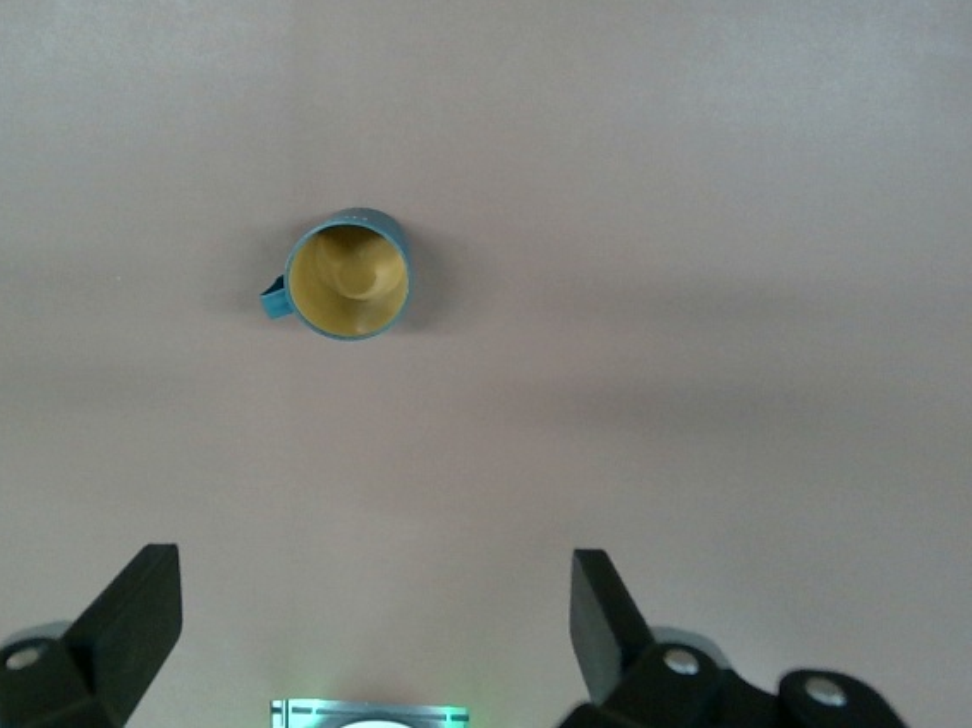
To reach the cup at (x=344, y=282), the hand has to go left.
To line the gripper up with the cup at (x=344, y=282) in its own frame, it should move 52mm left and 45mm up.
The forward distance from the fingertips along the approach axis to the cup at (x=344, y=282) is 380mm.
